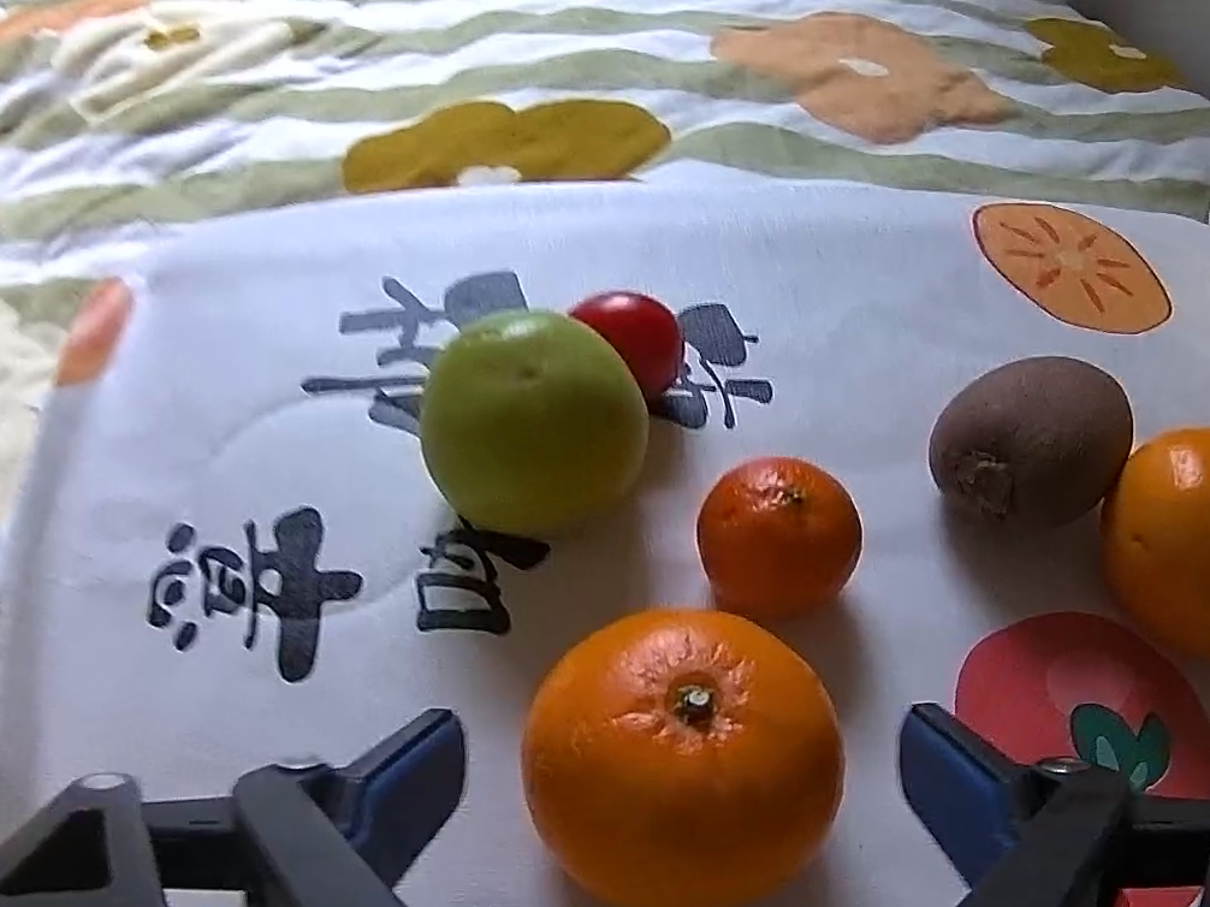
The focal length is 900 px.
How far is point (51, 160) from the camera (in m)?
0.624
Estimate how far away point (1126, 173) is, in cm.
74.0
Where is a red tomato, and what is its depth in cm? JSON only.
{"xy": [636, 324], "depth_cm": 22.9}
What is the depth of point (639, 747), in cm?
13.5
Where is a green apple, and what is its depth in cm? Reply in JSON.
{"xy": [529, 410], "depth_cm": 18.5}
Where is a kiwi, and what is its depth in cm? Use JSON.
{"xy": [1037, 438], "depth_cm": 20.8}
